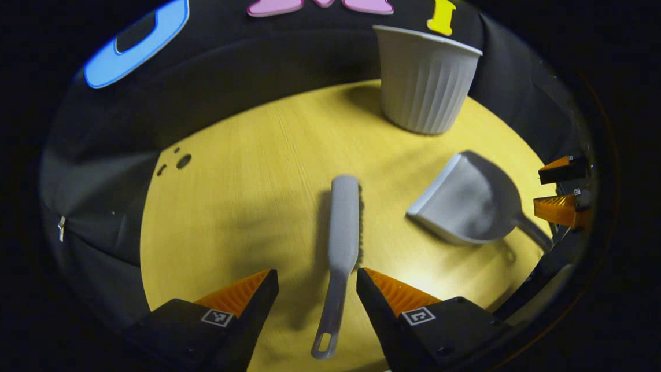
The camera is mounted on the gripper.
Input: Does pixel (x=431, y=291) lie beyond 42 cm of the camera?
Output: No
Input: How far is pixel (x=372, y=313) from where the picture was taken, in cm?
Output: 9.4 cm
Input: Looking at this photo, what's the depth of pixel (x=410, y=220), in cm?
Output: 25.9 cm
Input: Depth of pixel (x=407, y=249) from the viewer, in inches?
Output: 9.2 in
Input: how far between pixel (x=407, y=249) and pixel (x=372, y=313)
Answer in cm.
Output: 16.1 cm
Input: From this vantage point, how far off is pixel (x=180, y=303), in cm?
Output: 5.4 cm
